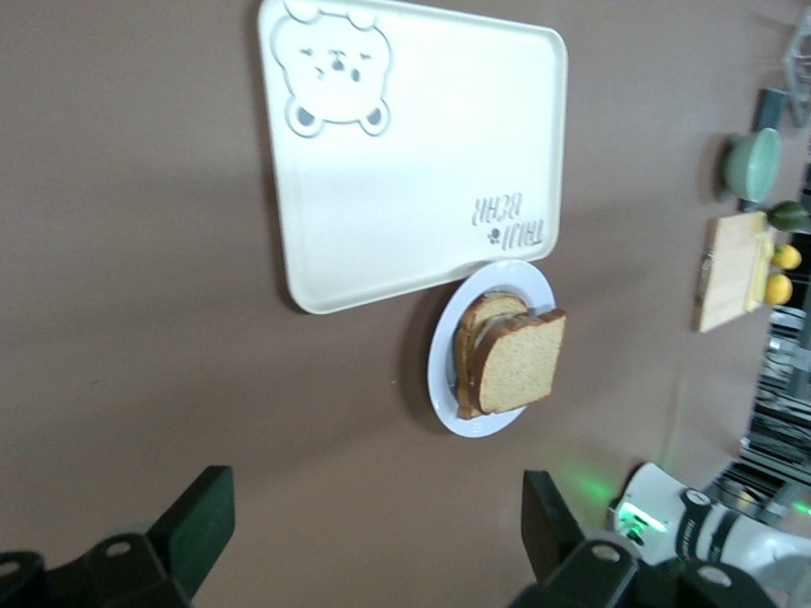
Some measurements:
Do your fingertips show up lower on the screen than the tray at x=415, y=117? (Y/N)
Y.
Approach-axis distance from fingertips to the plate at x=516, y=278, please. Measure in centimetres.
Around 42.4 centimetres.
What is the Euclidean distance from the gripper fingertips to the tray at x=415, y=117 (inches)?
Around 15.8 inches.
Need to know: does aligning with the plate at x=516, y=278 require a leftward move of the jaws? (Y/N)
N.
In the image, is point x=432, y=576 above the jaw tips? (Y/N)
N.
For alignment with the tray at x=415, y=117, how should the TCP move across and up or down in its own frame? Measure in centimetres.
Right 1.5 centimetres and up 22.2 centimetres.
